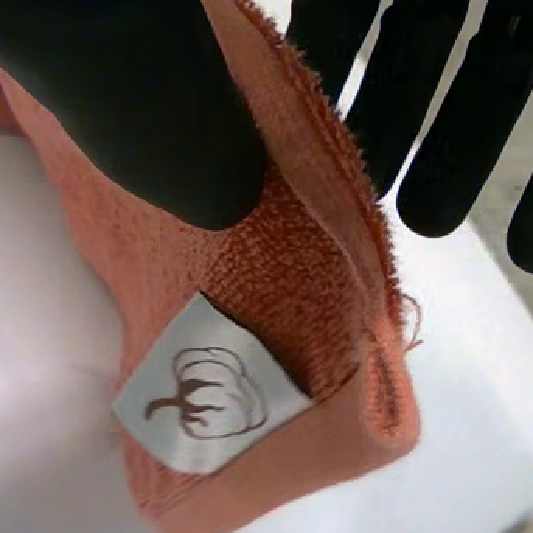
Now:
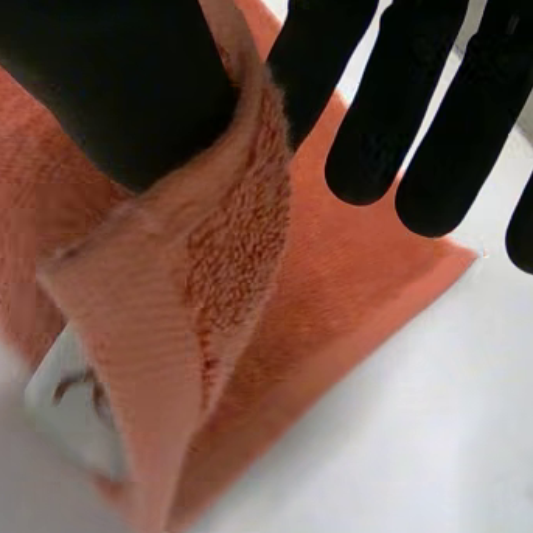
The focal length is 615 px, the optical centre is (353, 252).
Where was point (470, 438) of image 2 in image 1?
[355, 512]
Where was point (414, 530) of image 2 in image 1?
out of view
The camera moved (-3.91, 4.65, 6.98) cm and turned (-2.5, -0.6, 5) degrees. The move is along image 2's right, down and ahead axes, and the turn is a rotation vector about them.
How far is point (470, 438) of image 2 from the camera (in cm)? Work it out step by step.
In image 1: (355, 512)
Lens distortion: small
Corrected for the turn = (355, 512) rotated by (2.5, 0.6, -5) degrees = (382, 480)
Parallax in x = 382 − 470 = -88 px
Pixels from centre = 382 − 353 = 29 px
Depth = (focal length × move right − pixels from centre × move ahead) / parallax = (615 × (-3.91) − 29 × 6.98) / (-88) = (-2404.65 − 202.42) / (-88) = -2607.07 / (-88) = 29.6 cm
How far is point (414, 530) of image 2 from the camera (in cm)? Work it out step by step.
In image 1: out of view, so can't triangulate
Depth ≈ 24.3 cm
